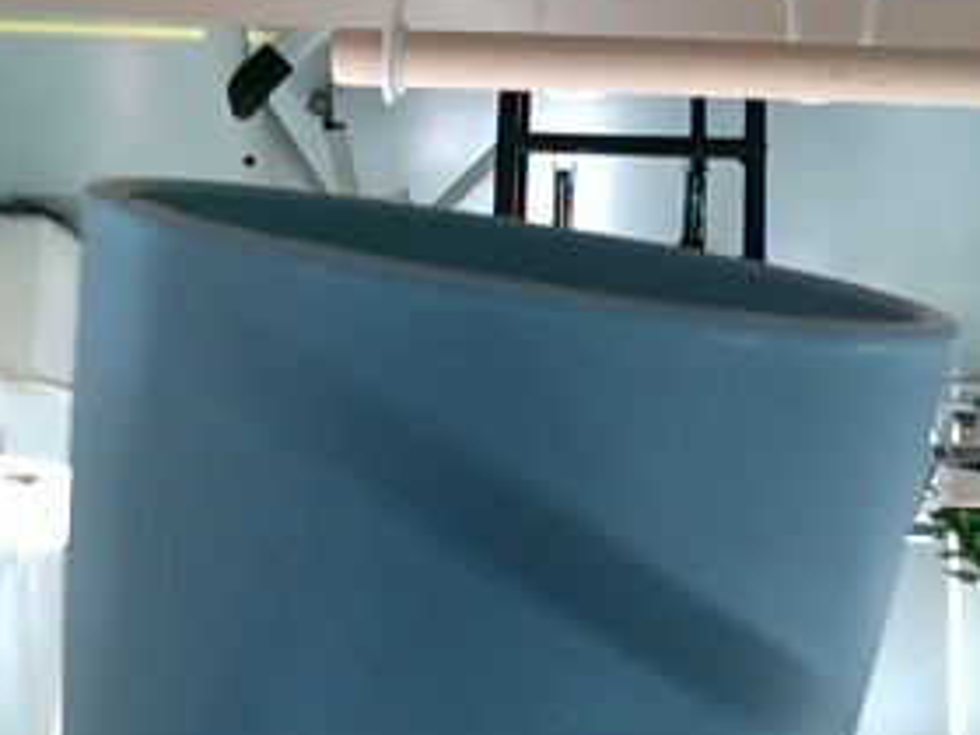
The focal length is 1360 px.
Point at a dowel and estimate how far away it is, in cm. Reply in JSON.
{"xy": [834, 75], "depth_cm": 31.9}
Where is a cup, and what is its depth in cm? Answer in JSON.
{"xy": [449, 694], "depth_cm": 9.2}
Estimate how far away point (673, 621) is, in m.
0.093
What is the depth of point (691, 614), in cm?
9.3
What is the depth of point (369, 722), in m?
0.093
